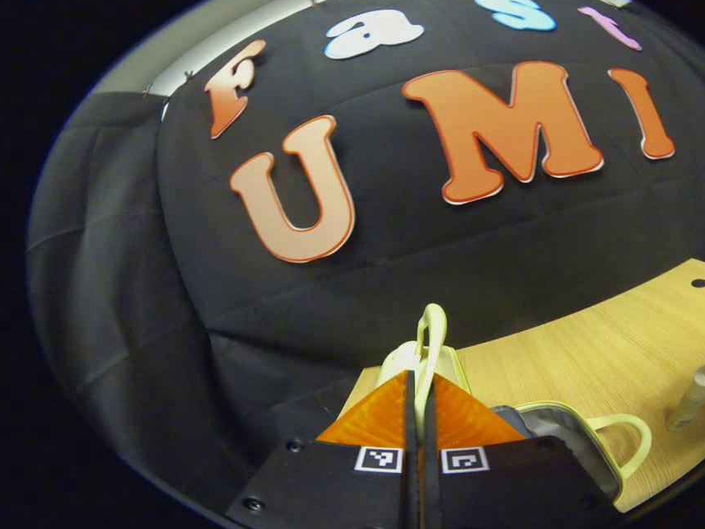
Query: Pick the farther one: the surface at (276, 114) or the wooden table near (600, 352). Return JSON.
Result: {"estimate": "surface at (276, 114)"}
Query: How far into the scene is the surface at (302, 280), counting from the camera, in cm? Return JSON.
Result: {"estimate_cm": 66.1}
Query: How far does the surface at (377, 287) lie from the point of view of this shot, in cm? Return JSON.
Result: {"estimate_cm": 60.9}
